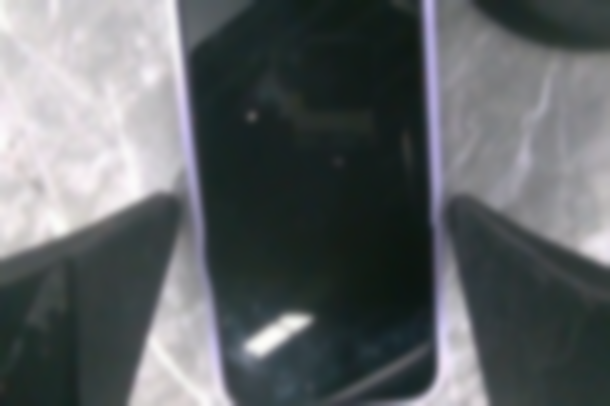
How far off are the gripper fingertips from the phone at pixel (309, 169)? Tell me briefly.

About 0.4 inches from the phone at pixel (309, 169).

